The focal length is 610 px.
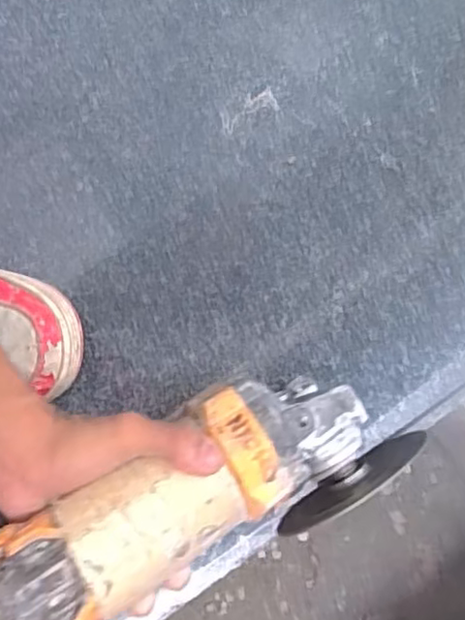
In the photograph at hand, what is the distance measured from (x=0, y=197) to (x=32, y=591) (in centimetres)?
29.0

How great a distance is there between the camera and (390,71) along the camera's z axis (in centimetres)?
49.8

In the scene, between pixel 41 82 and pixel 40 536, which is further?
pixel 41 82

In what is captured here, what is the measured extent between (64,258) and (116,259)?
0.134ft

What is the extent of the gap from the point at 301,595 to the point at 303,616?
15mm

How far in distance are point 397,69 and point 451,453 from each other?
343mm

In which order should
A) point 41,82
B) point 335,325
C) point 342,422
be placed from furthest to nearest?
point 41,82 → point 335,325 → point 342,422

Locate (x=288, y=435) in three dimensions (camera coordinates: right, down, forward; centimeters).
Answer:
(3.0, 6.5, 35.4)

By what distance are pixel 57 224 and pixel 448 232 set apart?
0.300 meters

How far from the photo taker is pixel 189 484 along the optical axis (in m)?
0.340

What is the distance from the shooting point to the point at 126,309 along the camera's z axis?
455 mm

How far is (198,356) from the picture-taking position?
1.472 ft

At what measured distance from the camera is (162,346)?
1.474 ft

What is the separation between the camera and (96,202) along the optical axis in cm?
47.4

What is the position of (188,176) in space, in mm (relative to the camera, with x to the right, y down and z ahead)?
(-36, -108, 478)

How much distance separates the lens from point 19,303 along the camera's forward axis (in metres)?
0.408

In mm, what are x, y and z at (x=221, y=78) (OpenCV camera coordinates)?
(-10, -199, 498)

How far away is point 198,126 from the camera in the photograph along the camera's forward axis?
1.605 feet

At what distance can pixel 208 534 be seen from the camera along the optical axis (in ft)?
1.138

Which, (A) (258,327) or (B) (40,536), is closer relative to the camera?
(B) (40,536)

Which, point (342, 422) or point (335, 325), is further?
point (335, 325)

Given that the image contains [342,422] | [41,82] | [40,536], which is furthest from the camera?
[41,82]

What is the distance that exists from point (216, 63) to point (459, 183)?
0.736ft
